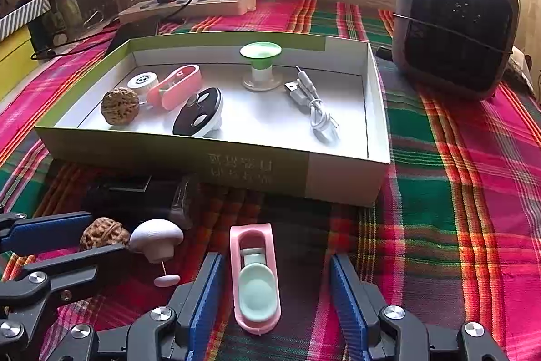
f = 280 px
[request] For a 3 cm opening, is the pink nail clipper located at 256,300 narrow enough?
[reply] Yes
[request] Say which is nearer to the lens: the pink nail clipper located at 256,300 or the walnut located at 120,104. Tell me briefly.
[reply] The pink nail clipper, I think.
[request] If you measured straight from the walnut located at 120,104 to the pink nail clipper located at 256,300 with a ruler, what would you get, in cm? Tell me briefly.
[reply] Somewhere around 17.1 cm.
